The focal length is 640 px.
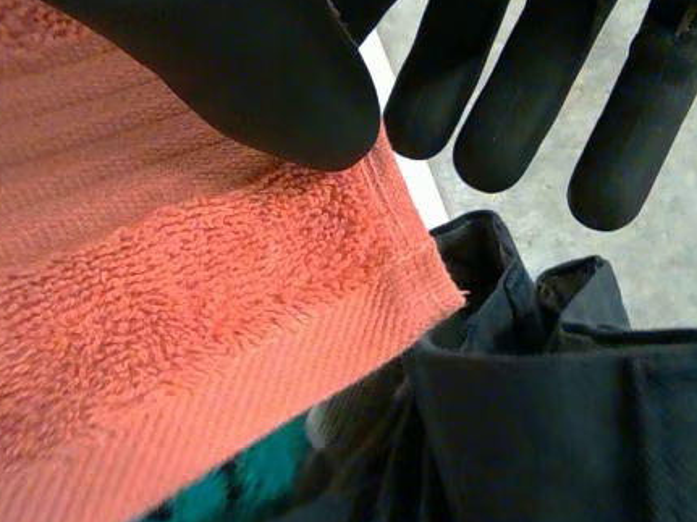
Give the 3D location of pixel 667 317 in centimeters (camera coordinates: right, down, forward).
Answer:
(26.5, 4.8, 51.1)

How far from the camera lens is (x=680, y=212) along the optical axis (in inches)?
18.80

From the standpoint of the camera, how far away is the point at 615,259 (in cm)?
51.0

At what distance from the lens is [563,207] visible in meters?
0.510

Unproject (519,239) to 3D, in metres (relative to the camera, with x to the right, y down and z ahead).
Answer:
(0.146, -0.018, 0.534)

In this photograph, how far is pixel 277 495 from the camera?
0.527ft

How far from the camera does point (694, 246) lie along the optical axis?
0.483 metres

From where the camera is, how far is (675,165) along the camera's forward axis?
1.530 feet

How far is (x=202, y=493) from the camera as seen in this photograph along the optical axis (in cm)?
16.2

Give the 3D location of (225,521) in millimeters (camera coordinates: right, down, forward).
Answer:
(-29, 62, 161)

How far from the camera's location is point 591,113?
47.6 centimetres

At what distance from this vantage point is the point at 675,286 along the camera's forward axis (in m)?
0.500
